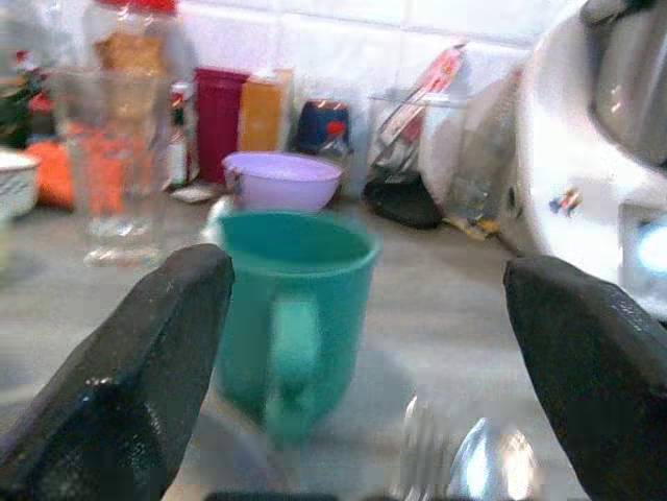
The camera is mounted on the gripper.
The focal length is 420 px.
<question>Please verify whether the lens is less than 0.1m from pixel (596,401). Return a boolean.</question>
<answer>True</answer>
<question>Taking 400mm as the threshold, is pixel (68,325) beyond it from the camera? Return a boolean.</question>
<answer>False</answer>
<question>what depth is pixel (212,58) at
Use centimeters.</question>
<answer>~63.6cm</answer>
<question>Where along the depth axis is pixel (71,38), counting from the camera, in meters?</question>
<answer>~0.645m</answer>
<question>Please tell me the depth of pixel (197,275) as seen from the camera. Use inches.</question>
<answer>~3.0in</answer>
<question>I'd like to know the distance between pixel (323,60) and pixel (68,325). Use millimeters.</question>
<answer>~505mm</answer>
